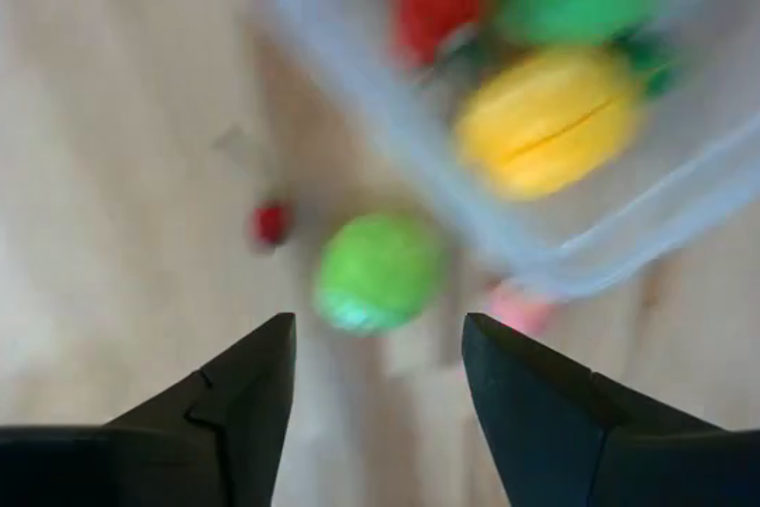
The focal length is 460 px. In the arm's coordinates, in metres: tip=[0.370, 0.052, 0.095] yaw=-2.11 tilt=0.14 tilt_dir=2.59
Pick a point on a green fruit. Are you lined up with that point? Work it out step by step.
Green fruit: at (377, 271)
Going straight down, the gripper lands at: (370, 187)
Gap right in the image: about 0.002 m
Gap up in the image: about -0.023 m
Image right, in the arm's axes = (cos(yaw), sin(yaw)) = (cos(-2.11), sin(-2.11)) = (-0.513, -0.858)
Image up, in the arm's axes = (-sin(yaw), cos(yaw)) = (0.858, -0.513)
Move = gap right * image right + gap up * image up = 0.002 * (-0.513, -0.858) + (-0.023) * (0.858, -0.513) = (-0.021, 0.010) m
Goal = tip + move = (0.370, 0.052) + (-0.021, 0.010) = (0.349, 0.062) m
Distance to move = sqrt((-0.021)^2 + 0.010^2) = 0.023 m
Lined up (within 0.02 m)? 0.023 >= 0.02, so no
